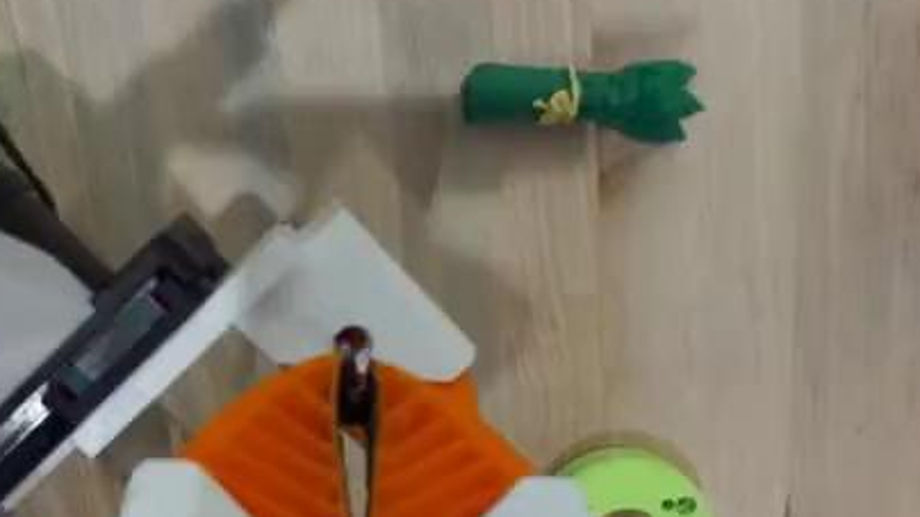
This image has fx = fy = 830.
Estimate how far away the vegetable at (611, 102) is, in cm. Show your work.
Real size ≈ 9.8 cm
Edge pixels: (461, 105), (702, 101)
Size in the image = √((702 − 461)² + (105 − 101)²) = 241 px
Depth = focal length × real size ÷ size in the image = 830 × 9.8 ÷ 241 = 33.8 cm
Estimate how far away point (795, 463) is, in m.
0.415
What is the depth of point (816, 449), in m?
0.413
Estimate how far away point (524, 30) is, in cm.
36.0
